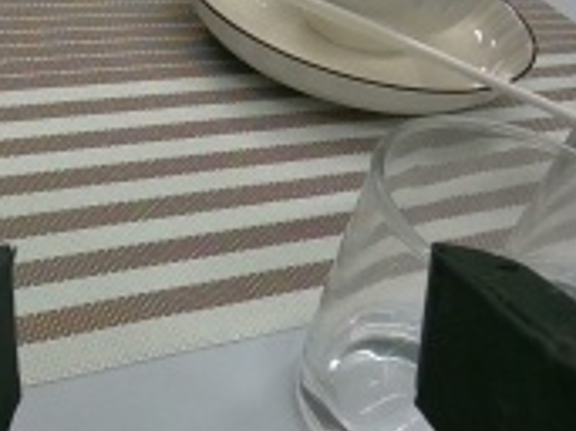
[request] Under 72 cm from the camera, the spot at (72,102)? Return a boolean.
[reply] true
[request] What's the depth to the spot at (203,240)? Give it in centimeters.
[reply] About 26.8 cm from the camera.
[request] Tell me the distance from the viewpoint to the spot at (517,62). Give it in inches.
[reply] That's 15.1 in.
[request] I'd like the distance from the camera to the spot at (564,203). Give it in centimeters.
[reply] I'd estimate 21.1 cm.
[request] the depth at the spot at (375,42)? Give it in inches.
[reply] Somewhere near 15.0 in.
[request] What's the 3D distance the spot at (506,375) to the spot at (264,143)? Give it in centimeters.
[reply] About 24.6 cm.
